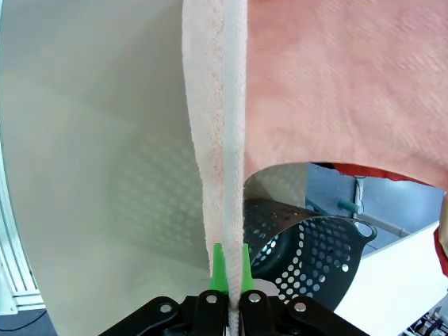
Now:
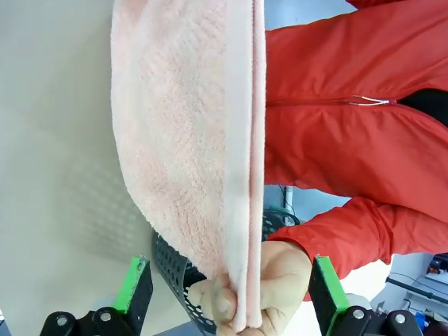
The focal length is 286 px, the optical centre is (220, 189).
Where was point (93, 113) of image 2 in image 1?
[152, 99]
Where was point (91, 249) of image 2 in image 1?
[146, 245]
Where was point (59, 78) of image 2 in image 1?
[112, 61]
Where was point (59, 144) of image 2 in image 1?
[113, 132]
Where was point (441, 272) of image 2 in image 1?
out of view
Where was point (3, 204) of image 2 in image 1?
[50, 194]
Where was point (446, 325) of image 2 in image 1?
out of view
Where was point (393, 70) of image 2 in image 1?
out of view
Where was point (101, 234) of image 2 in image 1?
[157, 230]
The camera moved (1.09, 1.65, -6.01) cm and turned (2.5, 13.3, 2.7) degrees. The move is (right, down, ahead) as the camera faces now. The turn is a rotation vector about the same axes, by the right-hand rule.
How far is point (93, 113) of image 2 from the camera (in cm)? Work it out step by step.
Same point in image 1: (152, 99)
Lens distortion: too large to triangulate
Depth by eye ≈ 49.1 cm
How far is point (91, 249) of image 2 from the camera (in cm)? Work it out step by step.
Same point in image 1: (146, 245)
Lens distortion: too large to triangulate
Depth by eye ≈ 53.0 cm
